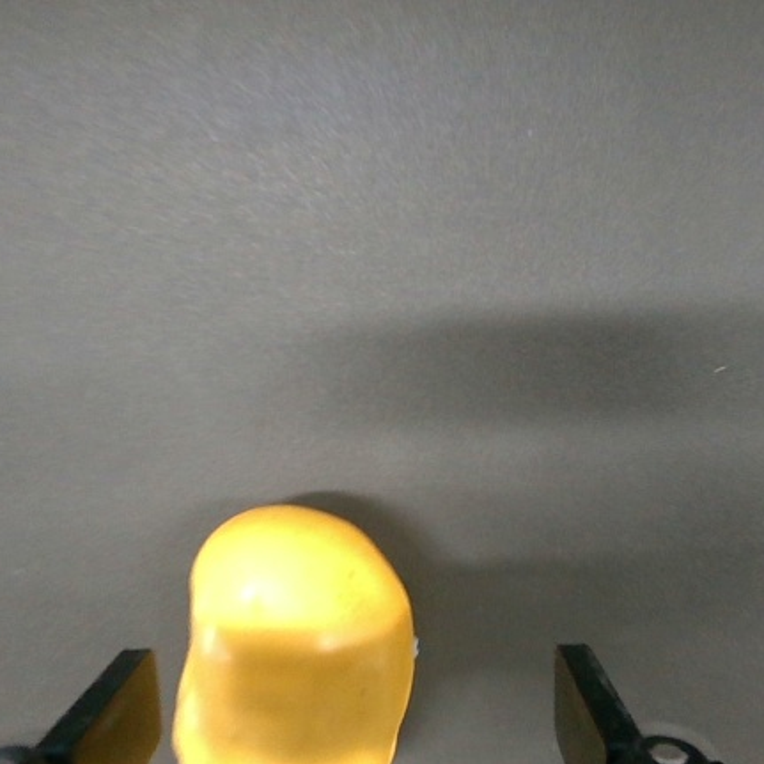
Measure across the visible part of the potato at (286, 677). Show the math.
Real size ≈ 6.1 cm
Opposite edges: (185, 666), (410, 692)
Size in the image = √((410 - 185)² + (692 - 666)²) = 226 px
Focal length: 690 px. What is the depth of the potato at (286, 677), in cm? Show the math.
Distance from the camera = focal length · real size / size in the image = 690 · 6.1 / 226 = 18.6 cm
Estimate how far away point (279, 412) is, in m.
0.20
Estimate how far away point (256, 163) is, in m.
0.18
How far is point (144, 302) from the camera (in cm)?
19.6
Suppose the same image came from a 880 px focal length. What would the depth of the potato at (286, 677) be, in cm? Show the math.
Distance from the camera = focal length · real size / size in the image = 880 · 6.1 / 226 = 23.8 cm
